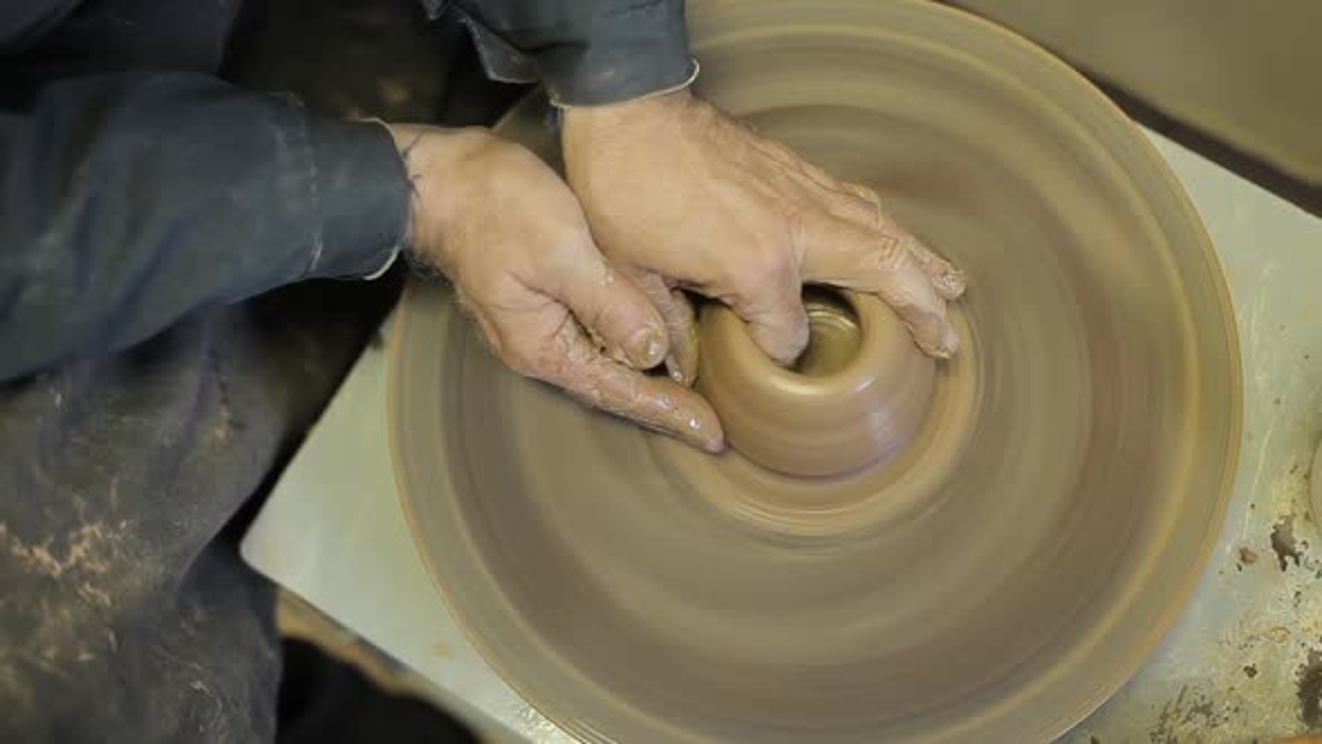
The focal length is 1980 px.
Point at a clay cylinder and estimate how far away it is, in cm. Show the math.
Location: (818, 388)
Edges: (697, 386), (931, 388)
Size in pixels = √((931 - 697)² + (388 - 386)²) = 234 px
Real size ≈ 10.5 cm
Distance from the camera = focal length × real size / size in pixels = 1980 × 10.5 / 234 = 88.8 cm
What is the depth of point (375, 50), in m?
1.127
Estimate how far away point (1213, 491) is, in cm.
87.3
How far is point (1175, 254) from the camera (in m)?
0.907
